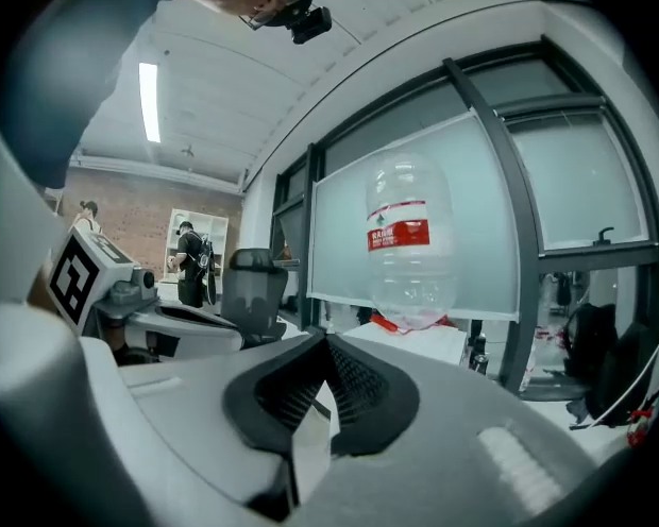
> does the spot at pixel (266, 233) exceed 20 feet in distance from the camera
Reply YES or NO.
NO
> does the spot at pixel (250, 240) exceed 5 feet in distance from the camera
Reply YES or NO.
YES
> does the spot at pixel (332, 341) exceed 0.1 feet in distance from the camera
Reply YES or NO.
YES
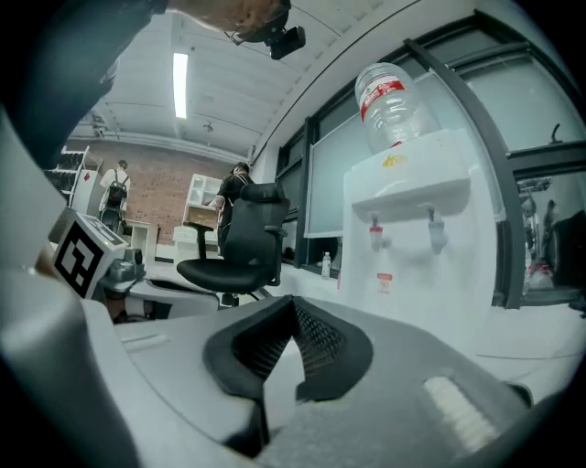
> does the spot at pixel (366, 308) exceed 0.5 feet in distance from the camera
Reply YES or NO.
YES
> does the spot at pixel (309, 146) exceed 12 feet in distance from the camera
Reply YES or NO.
NO
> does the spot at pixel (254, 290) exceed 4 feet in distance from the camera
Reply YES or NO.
NO
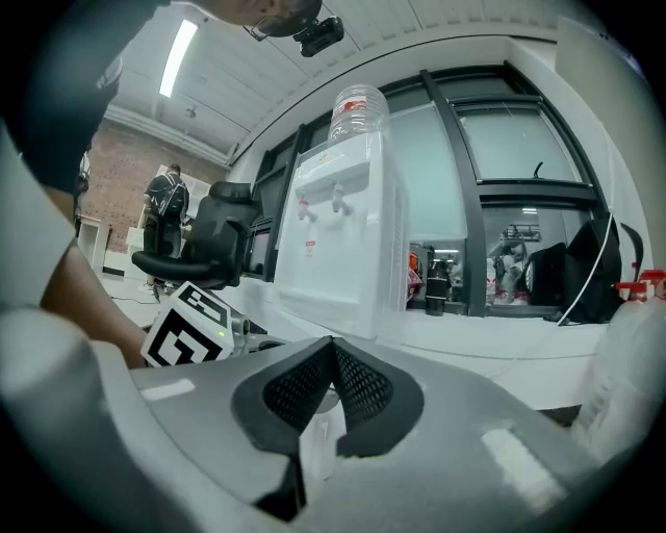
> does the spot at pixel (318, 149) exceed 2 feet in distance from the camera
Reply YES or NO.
YES
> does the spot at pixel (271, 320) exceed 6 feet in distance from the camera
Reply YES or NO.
NO
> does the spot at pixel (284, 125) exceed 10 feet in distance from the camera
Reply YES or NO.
NO
